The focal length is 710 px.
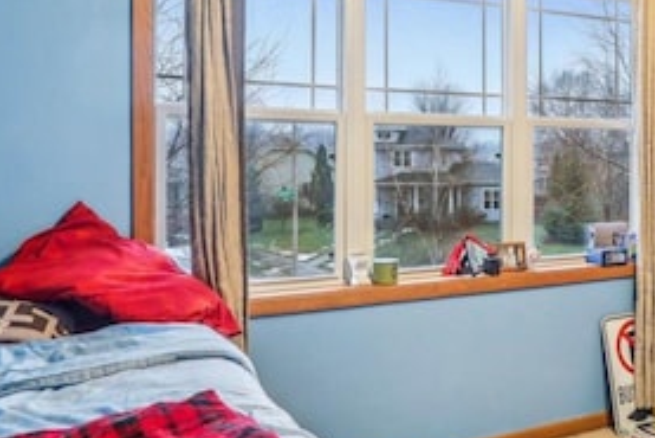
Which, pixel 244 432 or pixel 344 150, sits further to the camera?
pixel 344 150

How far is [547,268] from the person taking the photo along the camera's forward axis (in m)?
3.23

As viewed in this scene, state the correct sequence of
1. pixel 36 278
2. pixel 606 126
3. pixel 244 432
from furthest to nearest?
pixel 606 126 > pixel 36 278 > pixel 244 432

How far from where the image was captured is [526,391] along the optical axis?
10.3 ft

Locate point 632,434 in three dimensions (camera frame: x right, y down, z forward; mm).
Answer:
(1388, 988, 3100)

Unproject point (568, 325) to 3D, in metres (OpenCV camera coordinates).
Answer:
(1.12, 0.50, 3.21)

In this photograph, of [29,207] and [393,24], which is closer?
[29,207]

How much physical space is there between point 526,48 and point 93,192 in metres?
1.90

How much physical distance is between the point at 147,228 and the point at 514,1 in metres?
1.83

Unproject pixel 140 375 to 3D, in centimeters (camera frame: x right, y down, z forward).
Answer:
(-37, 32, 162)

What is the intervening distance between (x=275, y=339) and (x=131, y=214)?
675 millimetres

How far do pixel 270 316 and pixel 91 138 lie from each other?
862 millimetres

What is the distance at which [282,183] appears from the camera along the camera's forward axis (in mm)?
2940

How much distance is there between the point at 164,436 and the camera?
112 centimetres

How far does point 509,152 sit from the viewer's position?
3.19 m

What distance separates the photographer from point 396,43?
301cm

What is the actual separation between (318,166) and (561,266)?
125 cm

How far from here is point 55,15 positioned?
99.3 inches

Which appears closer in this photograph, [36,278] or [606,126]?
[36,278]

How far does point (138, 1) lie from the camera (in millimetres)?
2573

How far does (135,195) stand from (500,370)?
64.9 inches

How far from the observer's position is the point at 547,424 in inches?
125

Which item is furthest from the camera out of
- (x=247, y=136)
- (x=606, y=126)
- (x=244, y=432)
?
(x=606, y=126)
